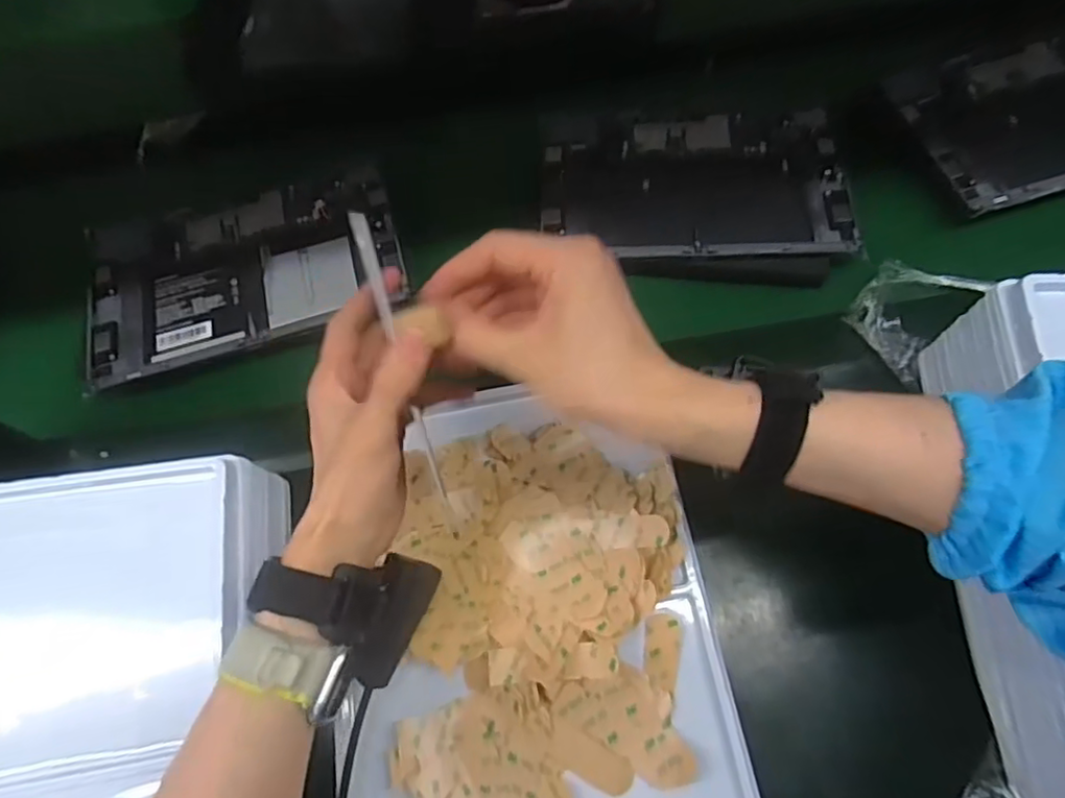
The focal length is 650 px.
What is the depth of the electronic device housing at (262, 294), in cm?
54.3
